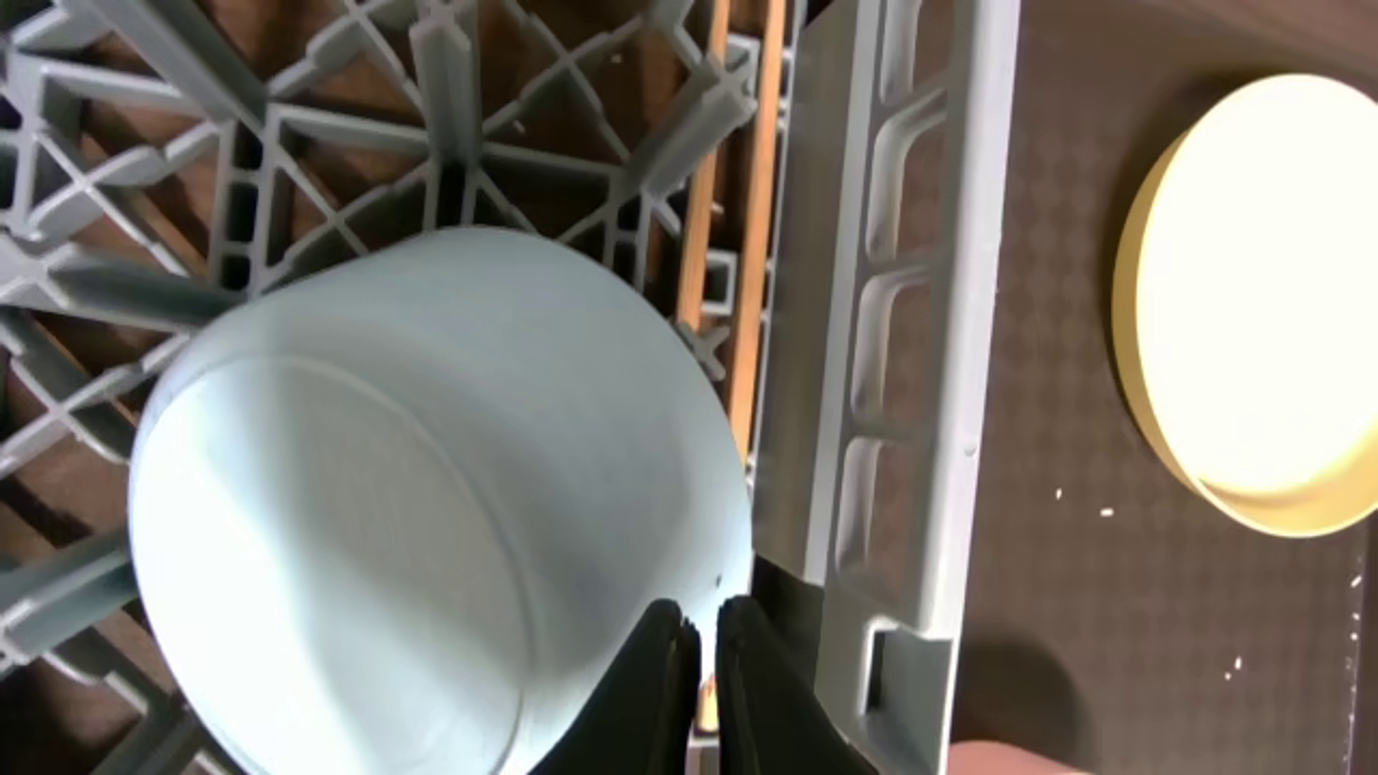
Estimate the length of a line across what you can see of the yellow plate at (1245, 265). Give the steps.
True size ≈ 17.3 cm
Edges: (1244, 87), (1244, 524)
Size in the image = 524 - 87 = 437 px
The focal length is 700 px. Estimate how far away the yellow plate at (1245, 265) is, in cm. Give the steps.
Distance from the camera = focal length * true size / size in the image = 700 * 17.3 / 437 = 27.7 cm
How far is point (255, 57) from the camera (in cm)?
18.0
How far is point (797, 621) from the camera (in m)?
0.193
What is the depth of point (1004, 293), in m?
0.258
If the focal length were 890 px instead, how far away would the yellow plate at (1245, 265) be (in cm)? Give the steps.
Distance from the camera = focal length * true size / size in the image = 890 * 17.3 / 437 = 35.2 cm
